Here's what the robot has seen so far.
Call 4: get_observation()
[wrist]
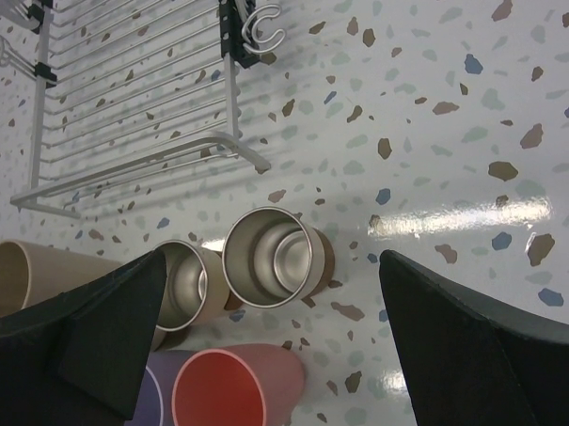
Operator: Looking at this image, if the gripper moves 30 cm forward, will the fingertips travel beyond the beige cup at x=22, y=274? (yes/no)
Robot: yes
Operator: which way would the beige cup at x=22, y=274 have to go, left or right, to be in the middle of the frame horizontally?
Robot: right
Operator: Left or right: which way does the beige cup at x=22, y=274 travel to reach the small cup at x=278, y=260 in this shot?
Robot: right
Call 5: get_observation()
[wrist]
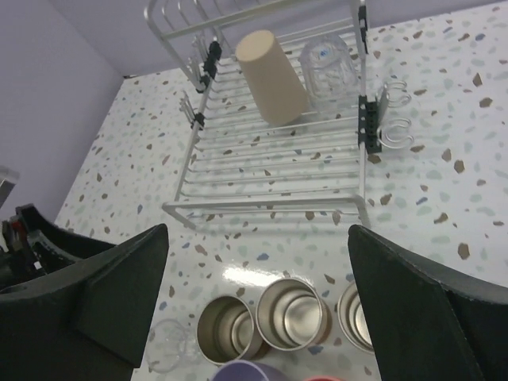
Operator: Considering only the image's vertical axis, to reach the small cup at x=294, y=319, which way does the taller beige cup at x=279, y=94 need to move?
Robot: down
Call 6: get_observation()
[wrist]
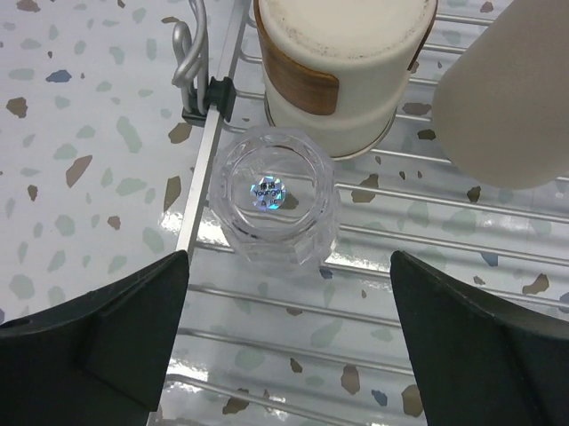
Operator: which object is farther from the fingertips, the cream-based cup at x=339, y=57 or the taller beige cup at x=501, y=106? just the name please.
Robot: the taller beige cup
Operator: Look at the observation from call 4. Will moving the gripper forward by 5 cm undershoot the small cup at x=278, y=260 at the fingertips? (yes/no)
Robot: yes
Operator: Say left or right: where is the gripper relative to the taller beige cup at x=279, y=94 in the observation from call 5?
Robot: left
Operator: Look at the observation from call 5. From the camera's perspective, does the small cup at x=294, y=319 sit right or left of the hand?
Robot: right
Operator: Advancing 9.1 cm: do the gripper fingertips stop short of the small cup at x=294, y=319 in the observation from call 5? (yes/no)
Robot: no
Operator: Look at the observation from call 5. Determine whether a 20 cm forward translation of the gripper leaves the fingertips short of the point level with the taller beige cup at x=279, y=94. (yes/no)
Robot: yes
